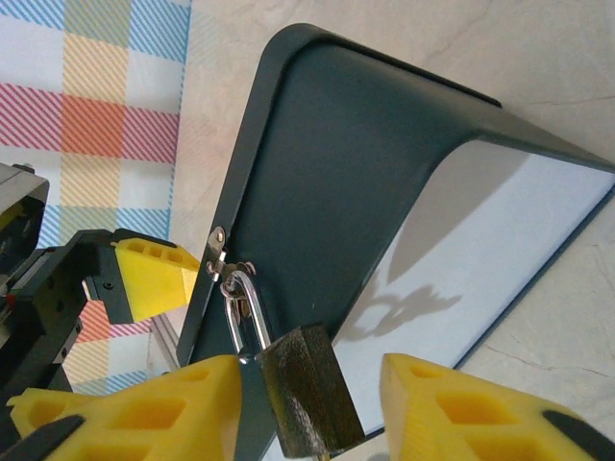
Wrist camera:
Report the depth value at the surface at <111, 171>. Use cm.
63.5 cm
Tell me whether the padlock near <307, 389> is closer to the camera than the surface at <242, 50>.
yes
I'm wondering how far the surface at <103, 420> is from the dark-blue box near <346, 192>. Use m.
0.069 m
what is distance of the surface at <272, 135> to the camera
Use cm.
12.1 cm
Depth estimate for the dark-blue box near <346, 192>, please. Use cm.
9.6 cm
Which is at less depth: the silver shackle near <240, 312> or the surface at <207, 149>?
the silver shackle near <240, 312>
